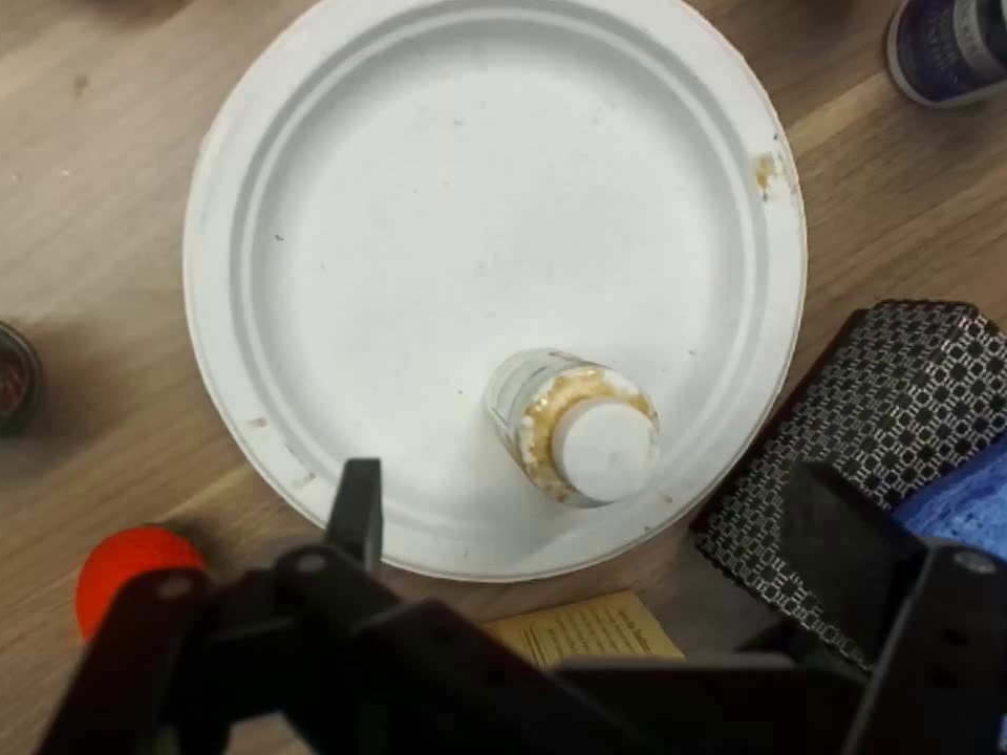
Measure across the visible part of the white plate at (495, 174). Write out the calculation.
Actual size: about 21.5 cm
Opposite edges: (186, 290), (802, 290)
Size in pixels = 802 - 186 = 616 px
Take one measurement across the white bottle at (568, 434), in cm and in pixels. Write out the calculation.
Actual size: about 3.9 cm
Opposite edges: (548, 496), (592, 363)
Size in pixels = sqrt((592 - 548)^2 + (496 - 363)^2) = 140 px
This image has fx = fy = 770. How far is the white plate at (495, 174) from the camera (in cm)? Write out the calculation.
Distance from the camera = focal length * actual size / size in pixels = 770 * 21.5 / 616 = 26.9 cm
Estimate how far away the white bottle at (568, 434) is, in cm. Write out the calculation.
Distance from the camera = focal length * actual size / size in pixels = 770 * 3.9 / 140 = 21.4 cm
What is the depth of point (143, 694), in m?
0.087
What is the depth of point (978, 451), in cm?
23.8
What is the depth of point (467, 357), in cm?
28.8
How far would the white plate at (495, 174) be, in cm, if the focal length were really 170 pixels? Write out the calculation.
Distance from the camera = focal length * actual size / size in pixels = 170 * 21.5 / 616 = 5.9 cm
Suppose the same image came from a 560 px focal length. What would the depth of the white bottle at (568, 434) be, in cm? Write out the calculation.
Distance from the camera = focal length * actual size / size in pixels = 560 * 3.9 / 140 = 15.6 cm
